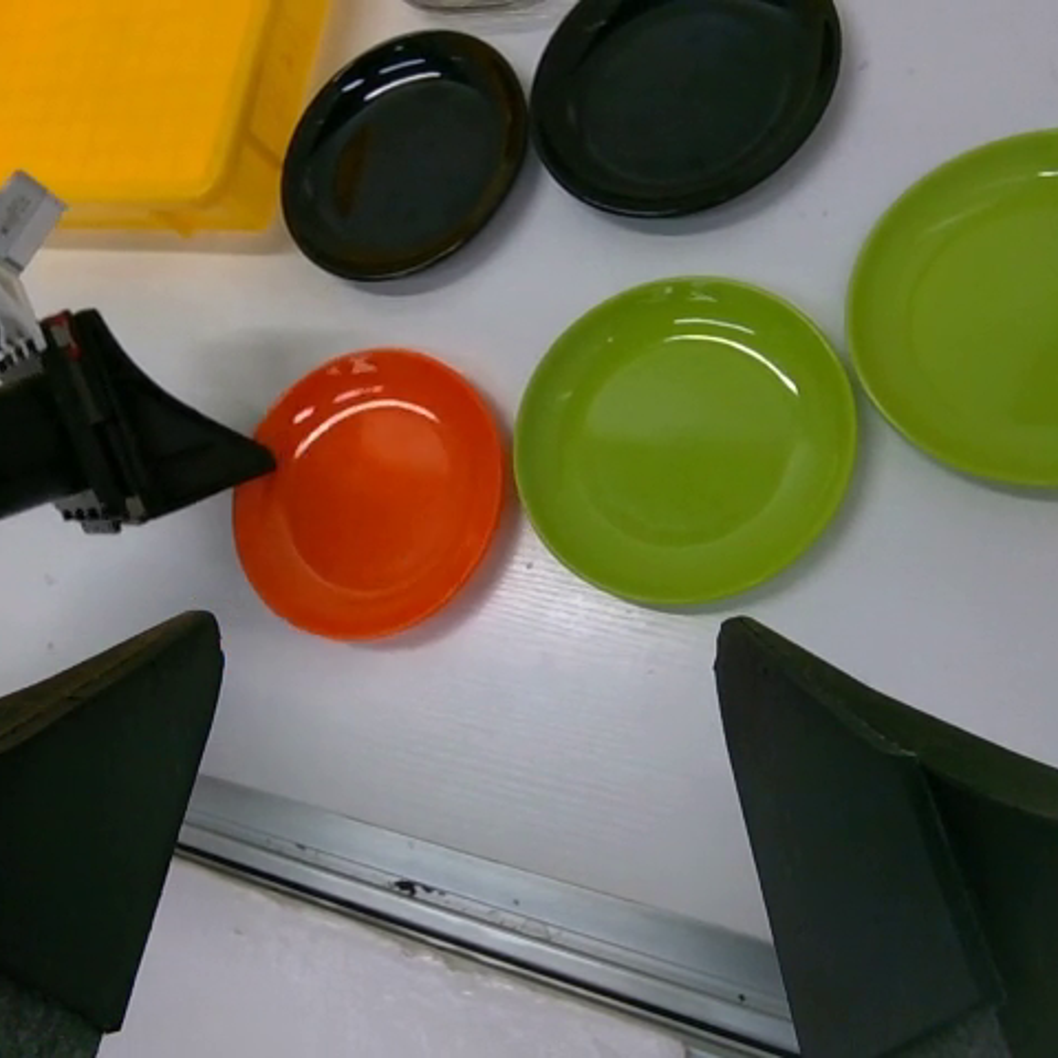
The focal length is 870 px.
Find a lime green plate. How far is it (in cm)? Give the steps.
Location: (686, 446)
Edges: (516, 441), (854, 441)
Span in pixels = 854 - 516 = 338 px
Physical span ≈ 15.0 cm
Distance = focal length × physical span / span in pixels = 870 × 15.0 / 338 = 38.6 cm
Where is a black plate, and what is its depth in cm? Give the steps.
Location: (671, 104)
Edges: (534, 109), (825, 109)
Span in pixels = 825 - 534 = 291 px
Physical span ≈ 14.4 cm
Distance = focal length × physical span / span in pixels = 870 × 14.4 / 291 = 43.1 cm
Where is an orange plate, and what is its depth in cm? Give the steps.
Location: (373, 523)
Edges: (322, 633), (422, 355)
Span in pixels = √((422 - 322)² + (633 - 355)²) = 295 px
Physical span ≈ 14.9 cm
Distance = focal length × physical span / span in pixels = 870 × 14.9 / 295 = 43.9 cm
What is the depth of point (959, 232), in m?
0.370
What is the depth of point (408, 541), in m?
0.435
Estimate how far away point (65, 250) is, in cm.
57.7
